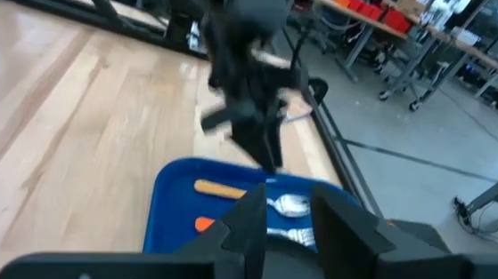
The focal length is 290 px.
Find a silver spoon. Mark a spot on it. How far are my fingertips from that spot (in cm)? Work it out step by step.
Where the fingertips would meet: at (287, 193), depth ≈ 10.9 cm
Silver spoon: at (290, 204), depth ≈ 46.8 cm
Forward = object depth − fingertip depth = 46.8 − 10.9 = 35.9 cm
Right of the fingertips ≈ 4.0 cm
Down from the fingertips ≈ 8.0 cm
Distance = √(forward² + right² + down²) = √(35.9² + 4.0² + 8.0²) = 37.0 cm
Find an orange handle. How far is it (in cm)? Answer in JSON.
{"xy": [206, 187], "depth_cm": 43.2}
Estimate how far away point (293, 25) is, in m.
3.95
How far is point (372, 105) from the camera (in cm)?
335.0
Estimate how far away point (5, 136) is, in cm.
36.7
